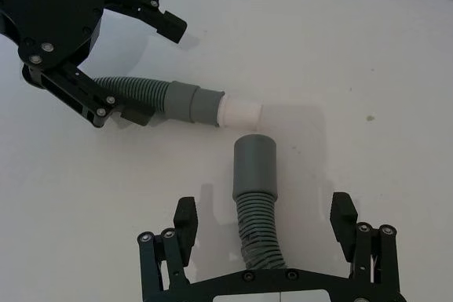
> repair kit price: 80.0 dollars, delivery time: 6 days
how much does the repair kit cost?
80.0 dollars
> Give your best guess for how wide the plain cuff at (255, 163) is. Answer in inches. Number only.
0.9
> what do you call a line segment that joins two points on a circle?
it's called a chord.
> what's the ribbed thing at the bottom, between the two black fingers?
a grey-green hose
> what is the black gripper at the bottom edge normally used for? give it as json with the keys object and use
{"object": "black gripper", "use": "grasping and holding things"}
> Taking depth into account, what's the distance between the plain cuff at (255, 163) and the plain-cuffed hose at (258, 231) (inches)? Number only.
1.5
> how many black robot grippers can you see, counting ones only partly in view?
there are two black grippers in view.
